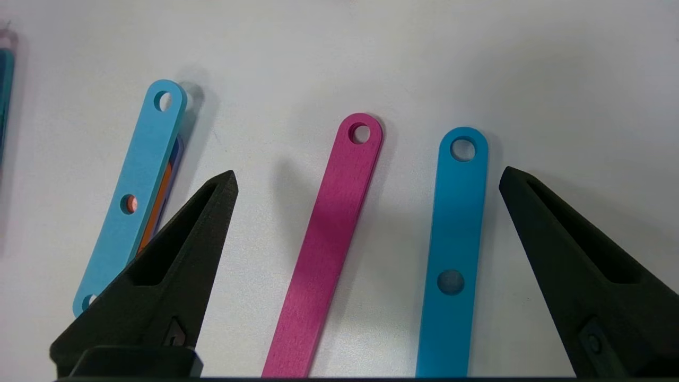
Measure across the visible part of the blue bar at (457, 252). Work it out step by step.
True span ≈ 1.8 cm
Opposite edges: (428, 250), (479, 255)
Span in pixels = √((479 − 428)² + (255 − 250)²) = 51 px
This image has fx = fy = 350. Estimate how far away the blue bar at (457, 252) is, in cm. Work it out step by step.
Distance = focal length × true span ÷ span in pixels = 350 × 1.8 ÷ 51 = 12.4 cm
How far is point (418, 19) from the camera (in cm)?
14.4
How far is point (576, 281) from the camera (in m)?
0.08
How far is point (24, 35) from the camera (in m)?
0.19
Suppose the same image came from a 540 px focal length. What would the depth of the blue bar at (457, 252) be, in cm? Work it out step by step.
Distance = focal length × true span ÷ span in pixels = 540 × 1.8 ÷ 51 = 19.1 cm
